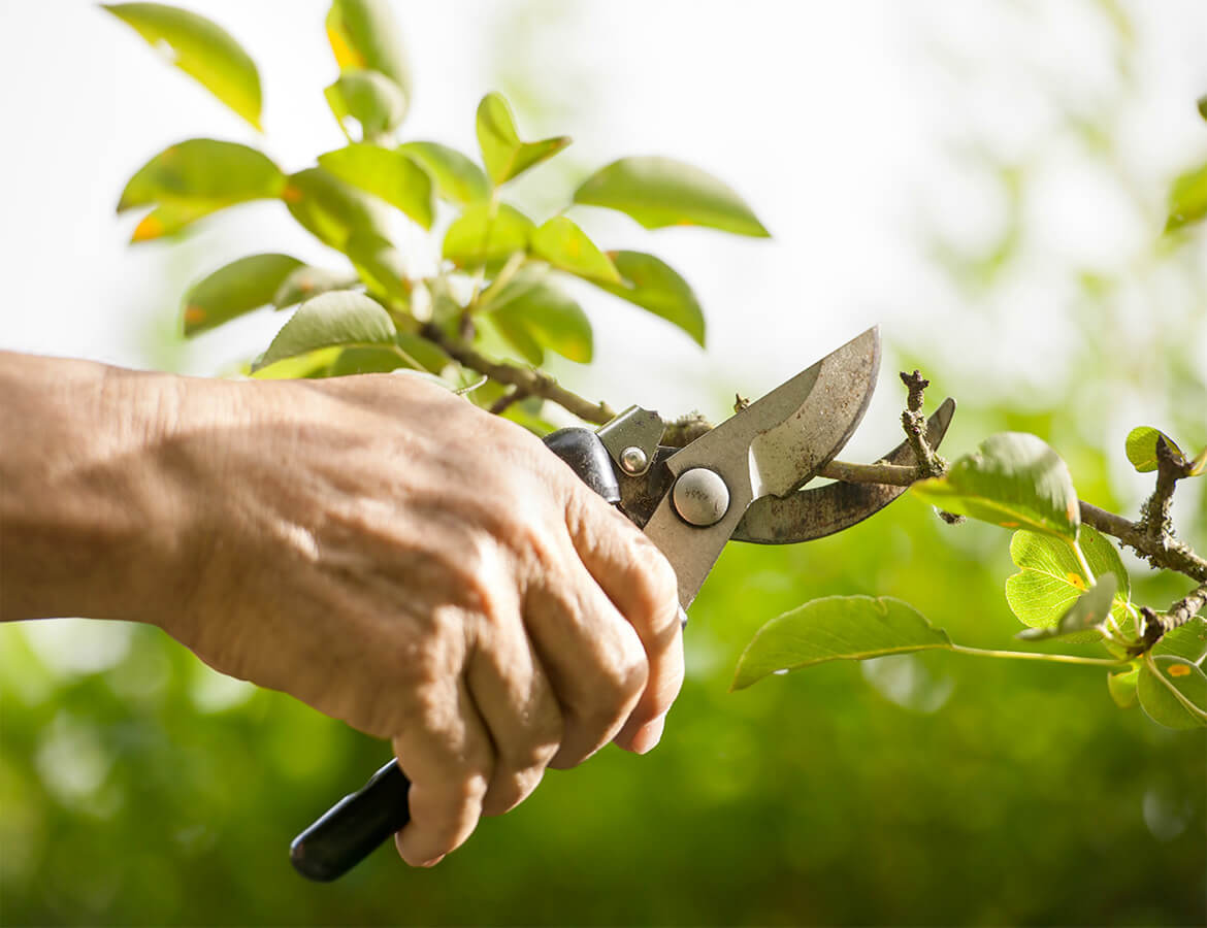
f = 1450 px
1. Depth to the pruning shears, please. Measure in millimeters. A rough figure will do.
roughly 390 millimetres
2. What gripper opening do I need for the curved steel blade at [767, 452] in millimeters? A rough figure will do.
roughly 25 millimetres
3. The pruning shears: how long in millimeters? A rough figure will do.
roughly 205 millimetres
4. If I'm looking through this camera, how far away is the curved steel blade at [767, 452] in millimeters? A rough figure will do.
roughly 386 millimetres
